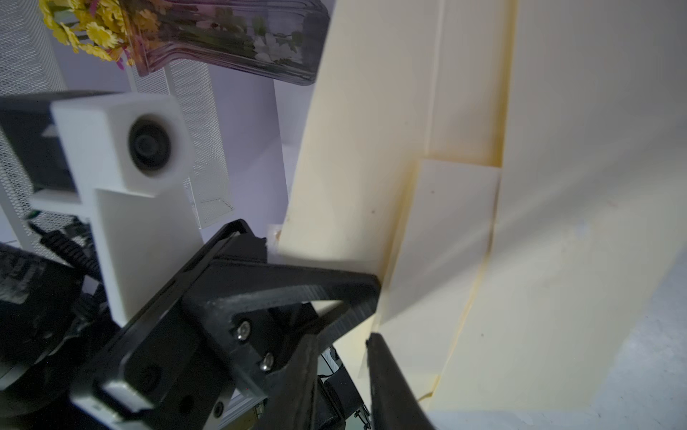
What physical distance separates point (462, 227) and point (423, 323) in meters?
0.045

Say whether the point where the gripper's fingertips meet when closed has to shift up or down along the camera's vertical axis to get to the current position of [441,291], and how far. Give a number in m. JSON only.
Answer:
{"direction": "up", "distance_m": 0.019}

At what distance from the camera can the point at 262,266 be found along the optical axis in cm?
10.7

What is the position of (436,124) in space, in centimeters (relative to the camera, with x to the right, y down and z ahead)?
(3.0, -2.5, 7.5)

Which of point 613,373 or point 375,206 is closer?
point 375,206

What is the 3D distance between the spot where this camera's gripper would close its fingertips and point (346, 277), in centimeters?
2.5

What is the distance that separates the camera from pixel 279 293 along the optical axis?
0.324 ft

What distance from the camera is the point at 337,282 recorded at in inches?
3.91

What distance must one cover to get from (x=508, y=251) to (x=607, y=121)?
0.162 ft

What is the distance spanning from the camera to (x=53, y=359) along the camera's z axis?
0.125 meters

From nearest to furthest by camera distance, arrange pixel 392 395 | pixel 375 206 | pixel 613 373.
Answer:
pixel 392 395 → pixel 375 206 → pixel 613 373

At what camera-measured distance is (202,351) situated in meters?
0.108

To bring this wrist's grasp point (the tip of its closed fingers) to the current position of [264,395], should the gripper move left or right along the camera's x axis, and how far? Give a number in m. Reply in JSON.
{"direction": "left", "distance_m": 0.038}

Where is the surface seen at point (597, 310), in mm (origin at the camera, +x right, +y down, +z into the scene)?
(123, 45, 115)

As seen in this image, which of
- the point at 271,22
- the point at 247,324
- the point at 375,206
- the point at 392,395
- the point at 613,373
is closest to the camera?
the point at 392,395

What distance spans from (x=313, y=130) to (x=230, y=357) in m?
0.100

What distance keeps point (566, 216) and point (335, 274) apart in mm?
91

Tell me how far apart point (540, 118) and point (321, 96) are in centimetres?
7.1

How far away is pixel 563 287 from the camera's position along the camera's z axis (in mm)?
107

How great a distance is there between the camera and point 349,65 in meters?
0.068

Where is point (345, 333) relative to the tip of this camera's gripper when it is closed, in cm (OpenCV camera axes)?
(0.2, 0.2, 1.5)

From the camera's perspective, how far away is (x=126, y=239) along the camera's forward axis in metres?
0.094

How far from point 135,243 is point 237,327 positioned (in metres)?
0.052

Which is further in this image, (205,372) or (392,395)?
(205,372)

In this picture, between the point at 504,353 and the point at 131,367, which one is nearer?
the point at 131,367

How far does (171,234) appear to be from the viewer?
11.4 centimetres

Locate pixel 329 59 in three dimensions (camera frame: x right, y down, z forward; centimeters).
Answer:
(-0.3, -3.9, 6.7)
